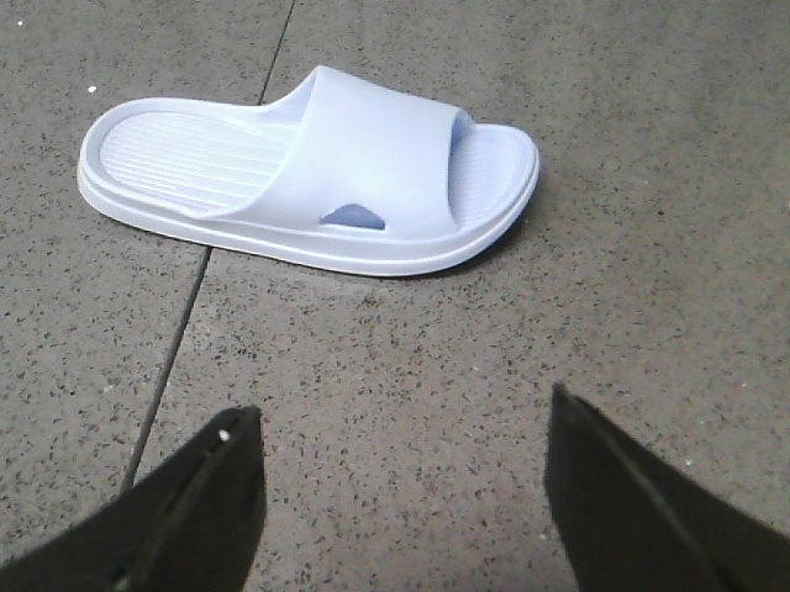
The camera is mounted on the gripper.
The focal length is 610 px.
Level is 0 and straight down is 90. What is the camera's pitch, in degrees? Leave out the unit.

53

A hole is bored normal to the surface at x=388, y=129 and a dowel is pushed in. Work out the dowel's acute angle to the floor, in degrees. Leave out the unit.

72

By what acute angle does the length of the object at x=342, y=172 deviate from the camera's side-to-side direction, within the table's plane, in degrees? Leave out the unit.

7

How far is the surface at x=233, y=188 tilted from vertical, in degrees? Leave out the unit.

85

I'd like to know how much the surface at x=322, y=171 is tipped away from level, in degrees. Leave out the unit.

36

